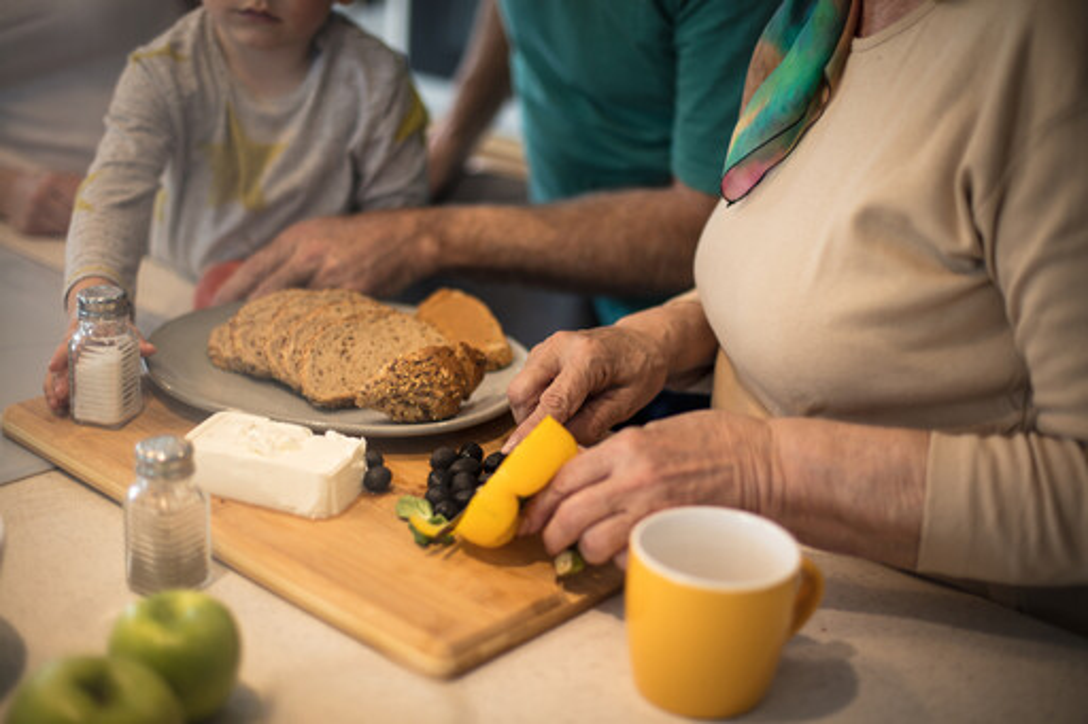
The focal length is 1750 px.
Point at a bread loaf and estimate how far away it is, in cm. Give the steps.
Pixel: (351, 353)
Endpoints: (215, 328), (481, 378)
Size in the image = sqrt((481 - 215)^2 + (378 - 328)^2) = 271 px
Physical size: about 18.3 cm
Depth = focal length * physical size / size in the image = 1750 * 18.3 / 271 = 118.2 cm
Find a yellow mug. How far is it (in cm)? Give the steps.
Pixel: (712, 608)
Endpoints: (685, 714), (738, 510)
Size in the image = sqrt((738 - 685)^2 + (714 - 510)^2) = 211 px
Physical size: about 10.5 cm
Depth = focal length * physical size / size in the image = 1750 * 10.5 / 211 = 87.1 cm
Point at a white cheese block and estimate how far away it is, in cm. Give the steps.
Pixel: (277, 463)
Endpoints: (185, 436), (360, 480)
Size in the image = sqrt((360 - 185)^2 + (480 - 436)^2) = 180 px
Physical size: about 10.5 cm
Depth = focal length * physical size / size in the image = 1750 * 10.5 / 180 = 102.1 cm
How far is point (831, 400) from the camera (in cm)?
101.2
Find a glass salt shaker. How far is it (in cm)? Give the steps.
Pixel: (166, 519)
Endpoints: (164, 436), (168, 587)
Size in the image = sqrt((168 - 164)^2 + (587 - 436)^2) = 151 px
Physical size: about 8.2 cm
Depth = focal length * physical size / size in the image = 1750 * 8.2 / 151 = 95.0 cm
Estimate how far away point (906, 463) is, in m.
0.931
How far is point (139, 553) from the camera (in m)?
0.949
